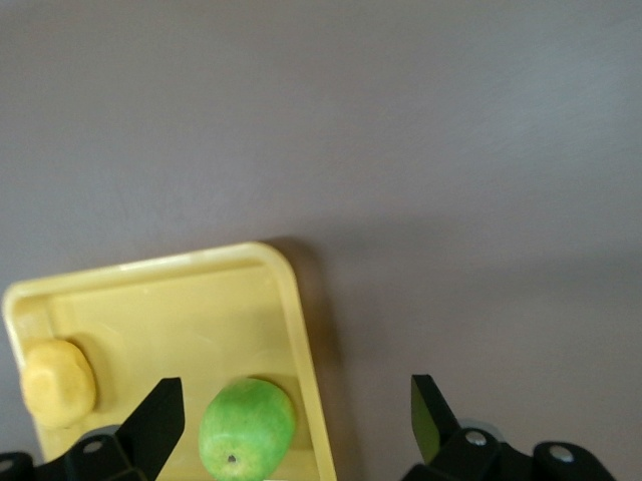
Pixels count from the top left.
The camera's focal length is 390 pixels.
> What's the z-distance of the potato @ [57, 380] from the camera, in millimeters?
Estimated at 369 millimeters.
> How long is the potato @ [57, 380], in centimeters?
8.5 centimeters end to end.
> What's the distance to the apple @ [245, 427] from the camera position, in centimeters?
Somewhere near 30.7 centimeters.
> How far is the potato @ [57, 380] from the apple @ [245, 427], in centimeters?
roughly 20.3 centimeters
